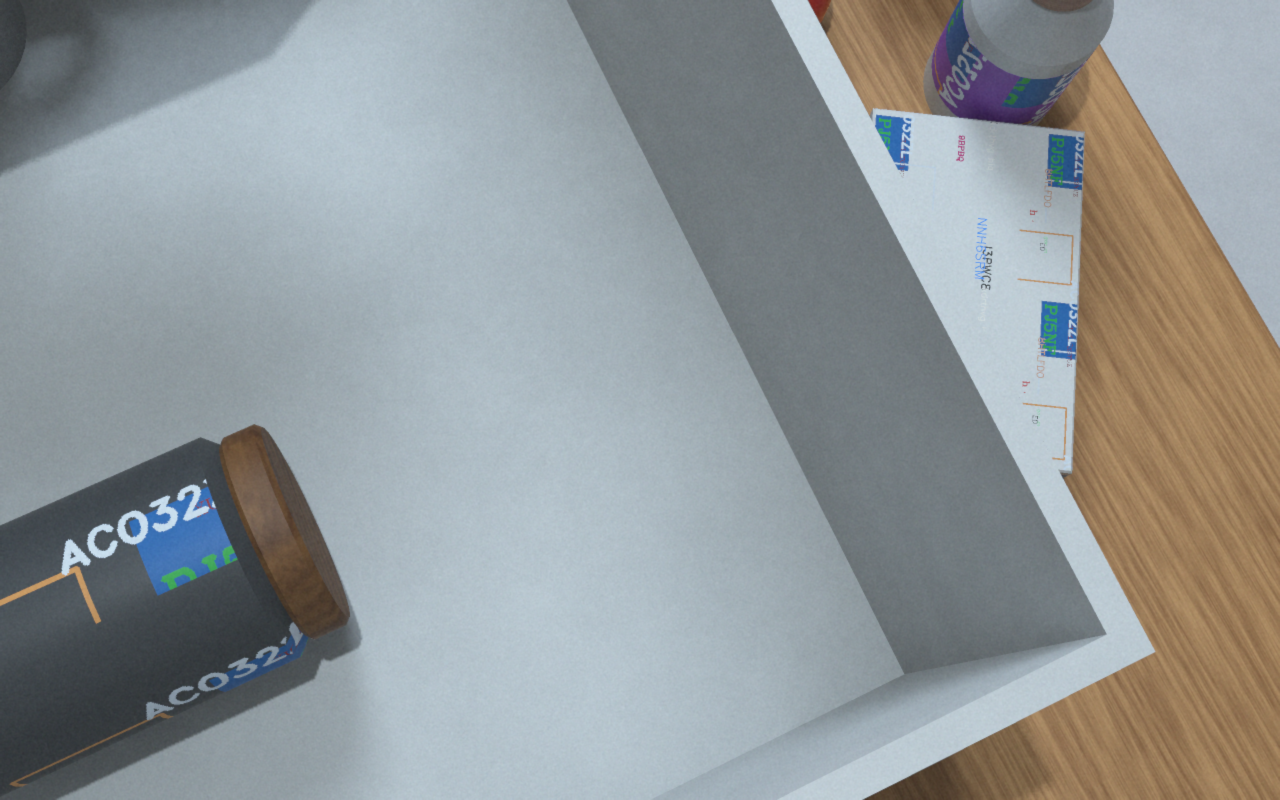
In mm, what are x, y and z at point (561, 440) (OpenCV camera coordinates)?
(-29, 15, 576)

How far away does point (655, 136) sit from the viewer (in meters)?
0.569

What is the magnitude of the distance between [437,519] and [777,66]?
240 mm

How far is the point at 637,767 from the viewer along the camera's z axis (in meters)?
0.552

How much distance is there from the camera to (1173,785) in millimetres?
562

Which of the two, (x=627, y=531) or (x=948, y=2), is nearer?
(x=627, y=531)

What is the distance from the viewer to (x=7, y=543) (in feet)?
1.604

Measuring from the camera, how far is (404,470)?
571mm

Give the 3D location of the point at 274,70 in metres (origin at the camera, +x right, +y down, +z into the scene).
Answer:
(-0.143, -0.129, 0.603)

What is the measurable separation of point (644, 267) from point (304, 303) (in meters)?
0.130

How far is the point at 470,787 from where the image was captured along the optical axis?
54.8 centimetres

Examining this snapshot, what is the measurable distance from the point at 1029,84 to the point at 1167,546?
0.593 ft

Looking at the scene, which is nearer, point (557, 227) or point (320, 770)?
point (320, 770)

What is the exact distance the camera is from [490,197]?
1.953 feet

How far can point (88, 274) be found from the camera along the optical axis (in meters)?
0.581

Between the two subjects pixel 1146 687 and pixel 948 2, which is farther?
pixel 948 2

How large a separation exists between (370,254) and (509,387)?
7.5cm

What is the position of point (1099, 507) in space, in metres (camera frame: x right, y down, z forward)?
(0.174, 0.041, 0.583)

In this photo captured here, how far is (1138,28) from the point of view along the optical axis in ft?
4.581

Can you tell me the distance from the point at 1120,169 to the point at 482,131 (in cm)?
25.3

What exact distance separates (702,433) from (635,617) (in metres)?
0.073
